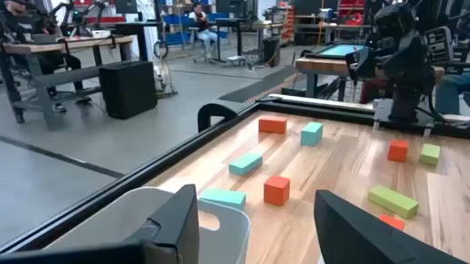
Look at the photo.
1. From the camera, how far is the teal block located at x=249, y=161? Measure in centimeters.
Approx. 51.1cm
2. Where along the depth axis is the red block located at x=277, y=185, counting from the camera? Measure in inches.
Approx. 16.3in
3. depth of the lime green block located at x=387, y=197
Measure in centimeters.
Approx. 41.1cm
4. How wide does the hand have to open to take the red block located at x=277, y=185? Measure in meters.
Approx. 0.035m
